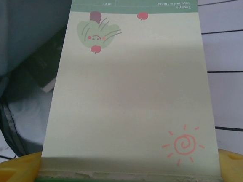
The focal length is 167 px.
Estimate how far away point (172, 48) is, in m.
0.101
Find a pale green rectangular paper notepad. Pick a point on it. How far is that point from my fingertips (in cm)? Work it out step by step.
Where the fingertips would meet: pixel (129, 160), depth ≈ 9.3 cm
Pale green rectangular paper notepad: pixel (130, 92), depth ≈ 9.1 cm
Ahead = object depth - fingertip depth = 9.1 - 9.3 = -0.2 cm
Right of the fingertips ≈ 0.0 cm
Down from the fingertips ≈ -3.8 cm
Straight-line distance = sqrt(ahead^2 + right^2 + down^2) = sqrt((-0.2)^2 + 0.0^2 + (-3.8)^2) = 3.8 cm
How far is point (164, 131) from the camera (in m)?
0.082
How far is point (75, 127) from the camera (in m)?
0.085
